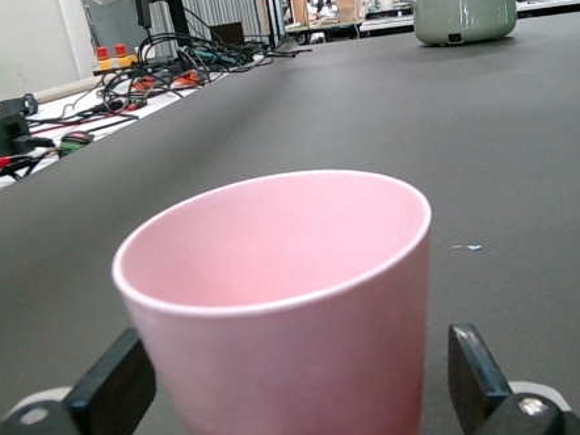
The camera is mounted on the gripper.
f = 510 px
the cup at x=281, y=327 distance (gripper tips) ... 84 millimeters
